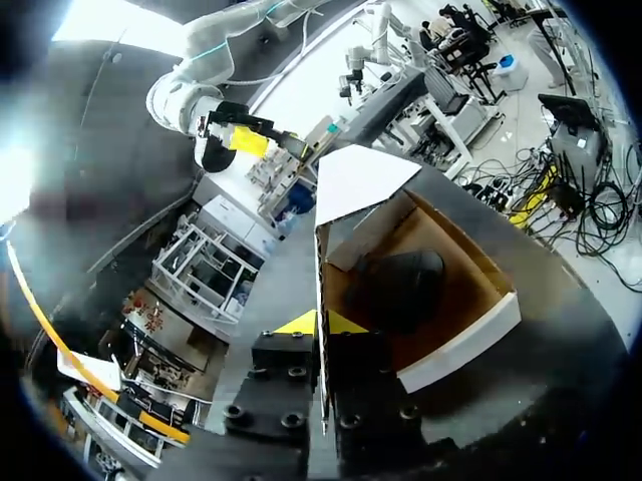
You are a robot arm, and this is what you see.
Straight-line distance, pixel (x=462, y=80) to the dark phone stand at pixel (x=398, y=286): 360 cm.
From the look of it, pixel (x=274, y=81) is 370 cm from the camera.
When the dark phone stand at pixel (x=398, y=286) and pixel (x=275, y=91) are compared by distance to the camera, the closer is the dark phone stand at pixel (x=398, y=286).
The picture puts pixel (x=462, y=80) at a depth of 198 cm.
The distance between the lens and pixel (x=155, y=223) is 347 cm.
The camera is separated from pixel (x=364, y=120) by 129 cm.
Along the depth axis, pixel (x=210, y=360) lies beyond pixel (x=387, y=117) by 184 cm.
